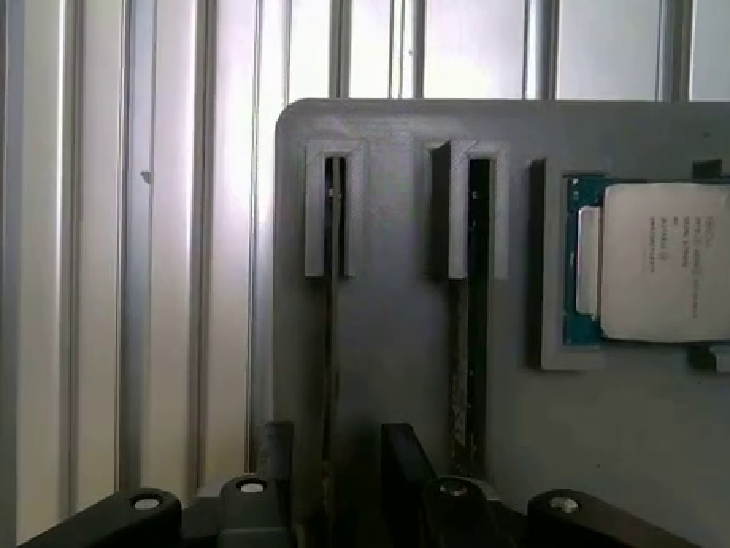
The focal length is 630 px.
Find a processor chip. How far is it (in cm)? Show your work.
Location: (670, 277)
Edges: (672, 183), (672, 340)
Size in the image = 340 - 183 = 157 px
Physical size ~ 4.2 cm
Distance = focal length * physical size / size in the image = 630 * 4.2 / 157 = 16.9 cm
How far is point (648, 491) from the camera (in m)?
0.180
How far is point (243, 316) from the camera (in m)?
0.193
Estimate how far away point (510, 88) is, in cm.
18.6
